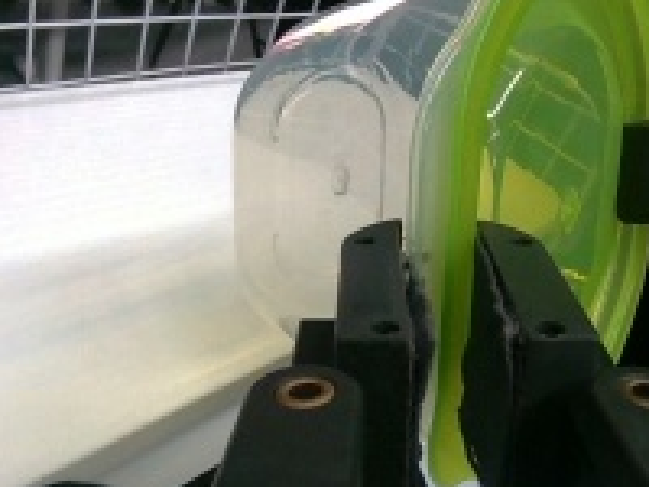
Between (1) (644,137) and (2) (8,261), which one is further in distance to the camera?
(2) (8,261)

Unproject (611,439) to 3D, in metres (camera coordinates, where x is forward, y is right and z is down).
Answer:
(0.063, 0.027, 0.018)

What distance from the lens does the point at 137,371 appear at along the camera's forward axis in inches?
7.37

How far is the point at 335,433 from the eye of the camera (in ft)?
0.212

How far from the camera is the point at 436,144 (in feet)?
0.326

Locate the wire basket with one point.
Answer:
(4, 17)

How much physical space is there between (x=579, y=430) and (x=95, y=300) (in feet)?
0.526

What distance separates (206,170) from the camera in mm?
278

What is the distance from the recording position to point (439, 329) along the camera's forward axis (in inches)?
3.96

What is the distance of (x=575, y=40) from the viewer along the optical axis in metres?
0.142

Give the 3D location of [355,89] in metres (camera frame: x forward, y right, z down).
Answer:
(0.146, 0.007, -0.032)

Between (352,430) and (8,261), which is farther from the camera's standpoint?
(8,261)

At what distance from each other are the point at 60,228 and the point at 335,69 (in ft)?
0.378

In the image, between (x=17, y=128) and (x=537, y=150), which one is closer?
(x=537, y=150)

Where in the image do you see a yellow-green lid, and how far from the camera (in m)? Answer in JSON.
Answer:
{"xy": [559, 115], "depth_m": 0.154}

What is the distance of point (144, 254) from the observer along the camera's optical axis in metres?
0.226

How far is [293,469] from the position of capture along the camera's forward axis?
60mm

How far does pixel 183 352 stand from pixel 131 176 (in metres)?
0.085

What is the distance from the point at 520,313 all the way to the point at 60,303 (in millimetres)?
153
